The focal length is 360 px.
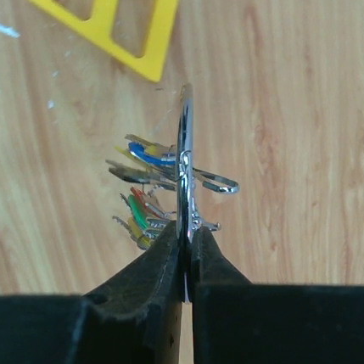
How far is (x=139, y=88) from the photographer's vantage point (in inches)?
14.12

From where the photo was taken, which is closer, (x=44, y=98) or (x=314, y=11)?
(x=44, y=98)

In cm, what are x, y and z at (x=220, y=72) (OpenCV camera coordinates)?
(4.2, -11.8, 39.2)

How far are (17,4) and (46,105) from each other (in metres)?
0.082

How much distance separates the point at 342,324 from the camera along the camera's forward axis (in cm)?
3.1

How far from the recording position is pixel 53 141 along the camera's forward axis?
33.4 centimetres

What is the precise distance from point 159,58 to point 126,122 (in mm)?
68

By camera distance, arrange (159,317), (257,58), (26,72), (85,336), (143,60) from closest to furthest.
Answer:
1. (85,336)
2. (159,317)
3. (26,72)
4. (143,60)
5. (257,58)

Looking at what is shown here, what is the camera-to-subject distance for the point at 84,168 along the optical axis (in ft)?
1.150

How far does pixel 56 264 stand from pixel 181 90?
211 mm

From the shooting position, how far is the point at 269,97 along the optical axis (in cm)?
42.6

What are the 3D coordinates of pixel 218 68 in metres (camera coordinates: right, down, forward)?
(0.040, -0.122, 0.391)

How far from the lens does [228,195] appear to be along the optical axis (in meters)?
0.427

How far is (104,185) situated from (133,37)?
0.143 metres

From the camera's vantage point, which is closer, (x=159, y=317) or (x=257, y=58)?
(x=159, y=317)

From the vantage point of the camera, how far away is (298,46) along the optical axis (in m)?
0.430

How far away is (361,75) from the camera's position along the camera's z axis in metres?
0.484
